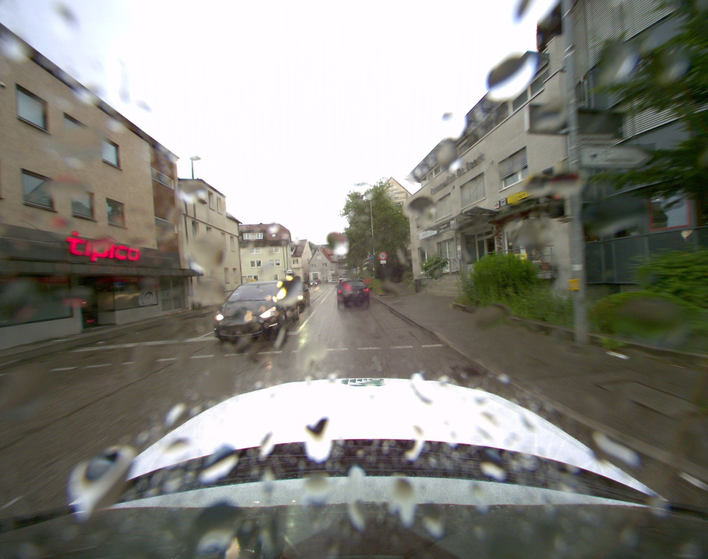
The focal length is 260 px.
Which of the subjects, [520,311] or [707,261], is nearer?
[707,261]

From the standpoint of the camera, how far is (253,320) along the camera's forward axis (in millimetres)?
6798

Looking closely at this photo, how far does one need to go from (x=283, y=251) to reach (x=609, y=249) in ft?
169

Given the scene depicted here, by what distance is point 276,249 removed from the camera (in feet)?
195

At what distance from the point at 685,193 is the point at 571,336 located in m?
4.10

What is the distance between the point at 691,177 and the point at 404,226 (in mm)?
26557

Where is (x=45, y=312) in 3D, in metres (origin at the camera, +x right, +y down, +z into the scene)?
(-10.28, 1.11, 8.69)

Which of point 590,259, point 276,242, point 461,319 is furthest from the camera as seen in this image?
point 276,242

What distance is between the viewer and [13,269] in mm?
7039

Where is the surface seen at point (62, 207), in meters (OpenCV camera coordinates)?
(-10.70, -2.50, 9.58)

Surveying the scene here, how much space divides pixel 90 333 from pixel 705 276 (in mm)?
17259

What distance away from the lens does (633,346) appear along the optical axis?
4226mm

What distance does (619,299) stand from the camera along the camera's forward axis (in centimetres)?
523

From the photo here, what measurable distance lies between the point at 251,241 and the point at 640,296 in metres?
56.2

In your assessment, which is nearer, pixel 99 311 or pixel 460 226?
pixel 99 311

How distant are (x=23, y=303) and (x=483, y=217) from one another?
18.3m

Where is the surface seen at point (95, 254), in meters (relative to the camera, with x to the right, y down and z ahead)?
(-9.40, -0.81, 9.45)

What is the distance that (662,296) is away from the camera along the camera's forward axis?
4913mm

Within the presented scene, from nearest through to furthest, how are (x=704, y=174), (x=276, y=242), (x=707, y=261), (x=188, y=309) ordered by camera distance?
(x=707, y=261) < (x=704, y=174) < (x=188, y=309) < (x=276, y=242)

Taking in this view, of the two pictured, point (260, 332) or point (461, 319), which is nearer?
point (260, 332)

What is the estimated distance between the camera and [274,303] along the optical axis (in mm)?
7318

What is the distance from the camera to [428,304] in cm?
1185

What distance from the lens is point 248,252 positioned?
53.8 meters
